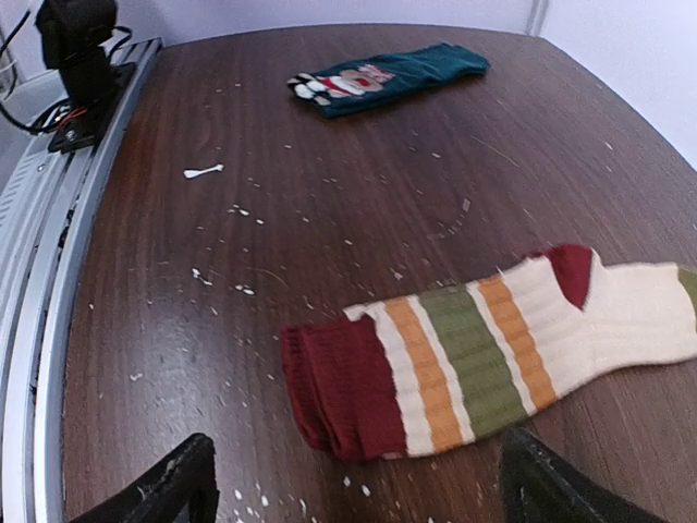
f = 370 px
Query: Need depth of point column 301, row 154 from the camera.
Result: About 30 cm
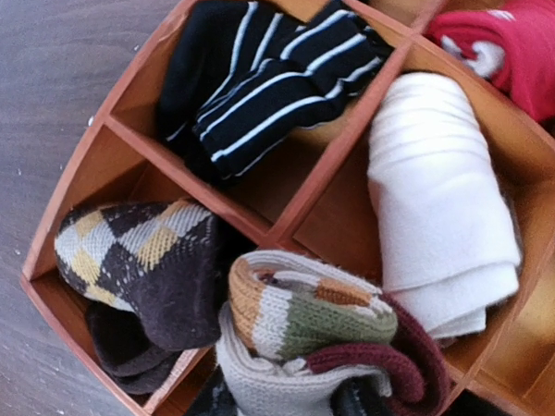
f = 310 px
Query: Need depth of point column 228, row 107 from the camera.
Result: About 11 cm
